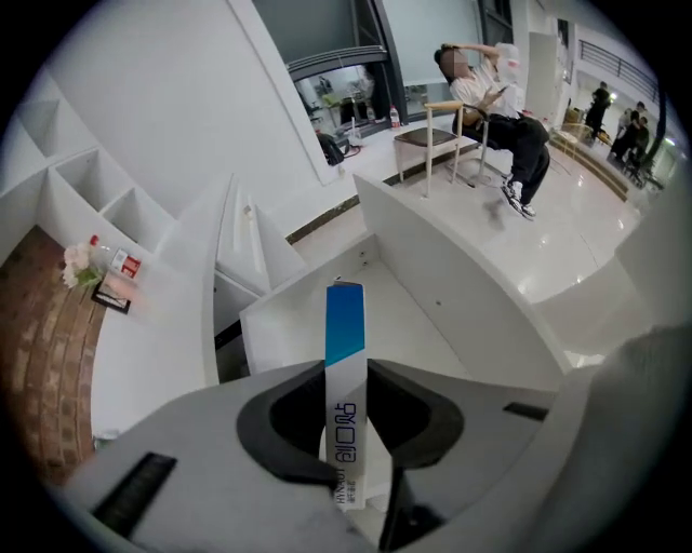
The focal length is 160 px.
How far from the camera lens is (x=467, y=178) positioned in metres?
1.122

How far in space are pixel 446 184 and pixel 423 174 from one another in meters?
0.252

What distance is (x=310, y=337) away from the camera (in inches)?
12.46

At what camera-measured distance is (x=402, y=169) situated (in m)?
1.246

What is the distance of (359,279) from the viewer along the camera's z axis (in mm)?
337

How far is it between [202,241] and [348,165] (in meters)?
1.155

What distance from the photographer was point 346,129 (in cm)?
116.5

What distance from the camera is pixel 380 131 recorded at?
120.0 cm

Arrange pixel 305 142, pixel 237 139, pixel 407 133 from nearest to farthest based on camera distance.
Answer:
pixel 237 139 < pixel 305 142 < pixel 407 133

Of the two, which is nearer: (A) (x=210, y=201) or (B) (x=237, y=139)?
(A) (x=210, y=201)

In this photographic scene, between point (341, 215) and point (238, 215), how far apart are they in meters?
1.036

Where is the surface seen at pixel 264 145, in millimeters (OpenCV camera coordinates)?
(-478, -753, 735)

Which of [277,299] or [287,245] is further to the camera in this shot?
[287,245]

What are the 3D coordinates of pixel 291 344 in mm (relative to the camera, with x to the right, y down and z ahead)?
(-117, 146, 319)

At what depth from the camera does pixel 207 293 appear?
166 millimetres

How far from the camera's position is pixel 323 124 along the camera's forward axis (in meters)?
1.052

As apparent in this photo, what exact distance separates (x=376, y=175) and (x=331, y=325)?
1.429 m

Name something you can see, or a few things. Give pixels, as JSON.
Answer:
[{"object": "slim blue-and-white carton", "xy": [346, 325]}]
